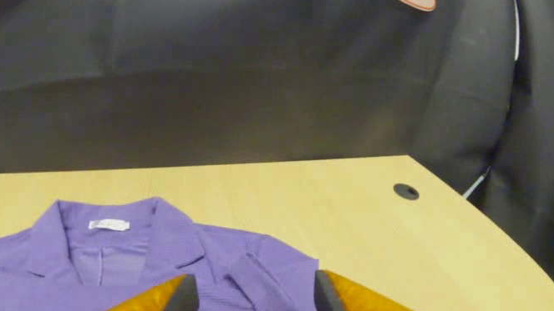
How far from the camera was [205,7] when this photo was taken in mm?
369

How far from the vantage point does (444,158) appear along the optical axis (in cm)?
68.0

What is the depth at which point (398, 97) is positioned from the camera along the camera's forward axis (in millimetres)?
564

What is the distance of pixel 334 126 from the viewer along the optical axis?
564 millimetres

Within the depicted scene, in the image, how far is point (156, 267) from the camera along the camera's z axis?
0.27 meters

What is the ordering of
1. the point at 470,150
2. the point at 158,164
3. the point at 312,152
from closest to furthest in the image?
the point at 158,164, the point at 312,152, the point at 470,150

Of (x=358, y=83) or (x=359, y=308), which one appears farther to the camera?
(x=358, y=83)

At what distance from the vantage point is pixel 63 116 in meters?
0.38

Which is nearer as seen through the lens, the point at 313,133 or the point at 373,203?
the point at 373,203

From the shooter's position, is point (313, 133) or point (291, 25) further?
point (313, 133)

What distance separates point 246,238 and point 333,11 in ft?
1.54

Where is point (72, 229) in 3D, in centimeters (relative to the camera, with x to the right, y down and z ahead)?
(-28.6, 11.7, 28.1)

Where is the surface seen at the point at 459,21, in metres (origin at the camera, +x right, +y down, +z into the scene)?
(0.469, -0.389, 0.473)

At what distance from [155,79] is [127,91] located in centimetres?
5.8

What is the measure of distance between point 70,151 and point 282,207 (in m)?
0.43

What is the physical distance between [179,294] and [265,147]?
1.464 feet

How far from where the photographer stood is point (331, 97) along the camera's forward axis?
0.52m

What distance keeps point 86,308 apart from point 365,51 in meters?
0.64

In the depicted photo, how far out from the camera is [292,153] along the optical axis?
0.57m

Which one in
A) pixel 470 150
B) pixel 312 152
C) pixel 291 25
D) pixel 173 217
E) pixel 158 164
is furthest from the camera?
pixel 470 150

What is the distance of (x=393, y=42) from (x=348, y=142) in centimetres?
28.0

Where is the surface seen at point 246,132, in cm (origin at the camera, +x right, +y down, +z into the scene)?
(-6.0, -5.0, 51.6)

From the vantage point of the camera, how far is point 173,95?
17.13 inches
